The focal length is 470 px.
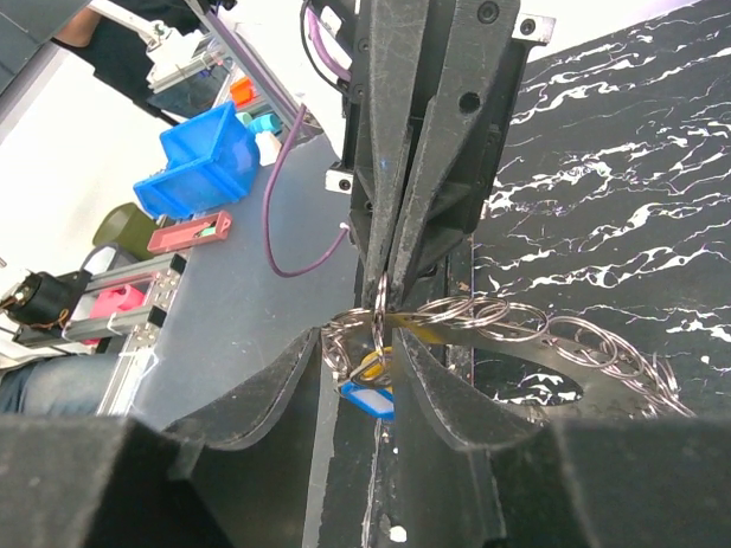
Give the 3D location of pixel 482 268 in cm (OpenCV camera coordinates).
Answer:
(13.4, -0.7, 53.1)

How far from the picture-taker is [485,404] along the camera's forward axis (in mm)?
85

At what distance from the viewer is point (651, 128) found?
20.44 inches

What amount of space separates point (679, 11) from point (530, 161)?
276mm

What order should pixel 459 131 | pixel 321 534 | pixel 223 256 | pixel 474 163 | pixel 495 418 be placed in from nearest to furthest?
pixel 495 418, pixel 459 131, pixel 474 163, pixel 321 534, pixel 223 256

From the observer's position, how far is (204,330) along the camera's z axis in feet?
2.36

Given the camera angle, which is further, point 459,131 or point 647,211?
point 647,211

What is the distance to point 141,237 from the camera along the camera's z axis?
223.4cm

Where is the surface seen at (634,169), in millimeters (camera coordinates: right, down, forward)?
(292, -113, 503)

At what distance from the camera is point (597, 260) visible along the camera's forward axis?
46.8 centimetres

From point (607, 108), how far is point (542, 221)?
177 millimetres

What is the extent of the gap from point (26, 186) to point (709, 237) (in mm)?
2455

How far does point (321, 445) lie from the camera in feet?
1.67

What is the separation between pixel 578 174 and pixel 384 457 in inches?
15.03

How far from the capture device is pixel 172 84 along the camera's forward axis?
1350mm

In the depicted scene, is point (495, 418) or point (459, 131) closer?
point (495, 418)

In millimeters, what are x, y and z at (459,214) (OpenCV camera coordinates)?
(42, -26, 207)

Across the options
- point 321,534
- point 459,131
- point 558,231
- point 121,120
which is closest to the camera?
point 459,131

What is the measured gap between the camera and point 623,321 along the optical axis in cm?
42.5

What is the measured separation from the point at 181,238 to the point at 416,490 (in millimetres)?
865

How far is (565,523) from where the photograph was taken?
0.109 feet

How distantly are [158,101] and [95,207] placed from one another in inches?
44.79

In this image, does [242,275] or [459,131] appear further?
[242,275]
